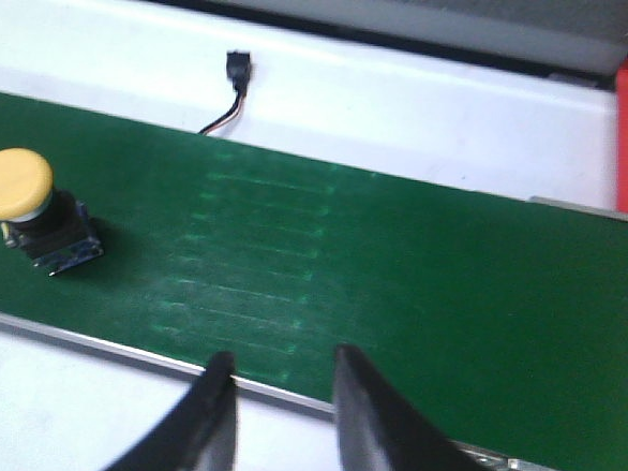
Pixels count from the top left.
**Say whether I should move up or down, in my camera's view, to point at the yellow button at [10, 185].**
up

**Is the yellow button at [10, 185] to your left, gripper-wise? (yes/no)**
yes

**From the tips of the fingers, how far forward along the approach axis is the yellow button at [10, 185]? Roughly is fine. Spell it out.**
thirteen centimetres

